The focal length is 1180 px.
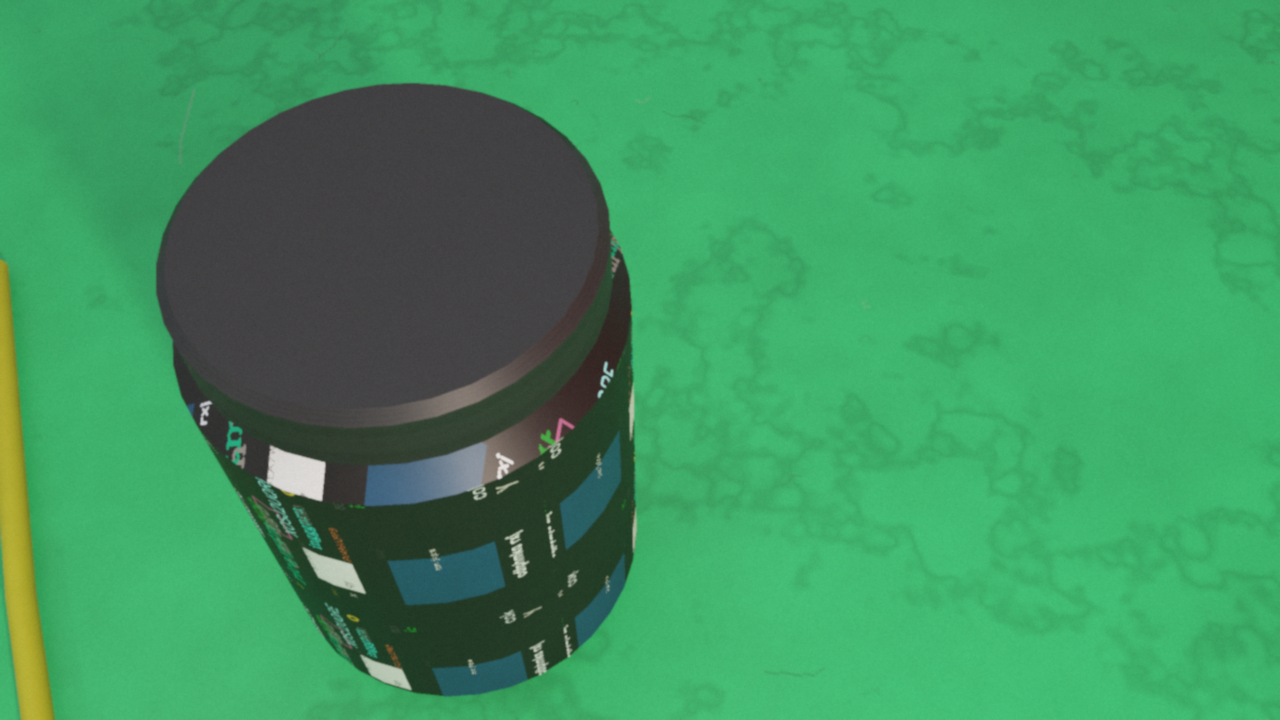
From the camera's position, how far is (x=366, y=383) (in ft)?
0.573

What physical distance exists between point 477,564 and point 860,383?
13.8cm

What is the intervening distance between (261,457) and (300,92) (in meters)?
0.220

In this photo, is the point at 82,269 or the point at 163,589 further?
the point at 82,269

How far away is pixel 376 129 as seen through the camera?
0.206 meters

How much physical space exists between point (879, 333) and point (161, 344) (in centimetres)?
19.5

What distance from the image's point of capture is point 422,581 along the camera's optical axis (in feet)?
0.685

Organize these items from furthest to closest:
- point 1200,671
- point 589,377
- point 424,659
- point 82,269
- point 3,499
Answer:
point 82,269 > point 3,499 > point 1200,671 > point 424,659 > point 589,377

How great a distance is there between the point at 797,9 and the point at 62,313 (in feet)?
0.819

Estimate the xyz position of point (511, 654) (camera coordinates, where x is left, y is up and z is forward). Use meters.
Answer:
(0.027, -0.061, 0.244)

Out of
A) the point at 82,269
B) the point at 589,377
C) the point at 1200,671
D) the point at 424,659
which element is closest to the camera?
the point at 589,377

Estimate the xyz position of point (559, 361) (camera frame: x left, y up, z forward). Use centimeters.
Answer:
(1.3, 0.0, 18.4)

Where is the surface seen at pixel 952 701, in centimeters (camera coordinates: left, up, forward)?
(-6.9, -7.6, 26.1)

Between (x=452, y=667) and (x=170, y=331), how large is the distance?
97 mm

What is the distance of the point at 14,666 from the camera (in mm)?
263

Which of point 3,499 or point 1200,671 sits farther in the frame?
point 3,499

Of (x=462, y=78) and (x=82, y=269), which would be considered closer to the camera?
(x=82, y=269)

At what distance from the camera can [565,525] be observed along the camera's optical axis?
0.706 ft

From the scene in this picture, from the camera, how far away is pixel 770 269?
333 millimetres

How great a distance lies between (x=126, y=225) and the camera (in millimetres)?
345

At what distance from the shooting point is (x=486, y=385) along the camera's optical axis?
0.175 m

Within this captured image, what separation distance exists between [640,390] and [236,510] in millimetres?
106

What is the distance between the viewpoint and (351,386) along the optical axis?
174 mm
